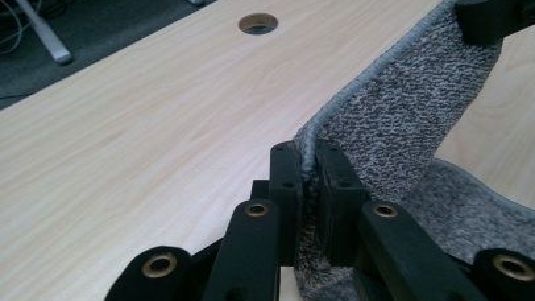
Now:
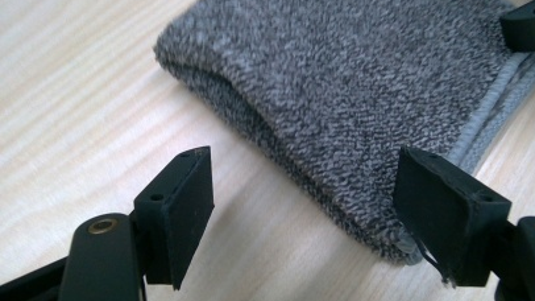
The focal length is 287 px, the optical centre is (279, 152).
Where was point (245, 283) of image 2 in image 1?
out of view
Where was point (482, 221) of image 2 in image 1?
on the gripper
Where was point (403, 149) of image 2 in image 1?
on the gripper
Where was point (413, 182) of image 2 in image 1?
on the gripper
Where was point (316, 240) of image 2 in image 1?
out of view
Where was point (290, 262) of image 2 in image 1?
out of view
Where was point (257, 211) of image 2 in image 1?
out of view
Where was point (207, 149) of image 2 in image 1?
on the gripper
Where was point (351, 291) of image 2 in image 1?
out of view
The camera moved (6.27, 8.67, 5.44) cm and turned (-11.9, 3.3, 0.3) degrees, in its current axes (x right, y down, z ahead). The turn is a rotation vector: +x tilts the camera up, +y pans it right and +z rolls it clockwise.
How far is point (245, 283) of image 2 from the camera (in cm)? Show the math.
Same point in image 1: out of view, so can't triangulate
Estimated depth ≈ 10.6 cm
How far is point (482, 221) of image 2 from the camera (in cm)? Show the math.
Same point in image 1: it moves with the camera, so can't triangulate
Estimated depth ≈ 6.3 cm
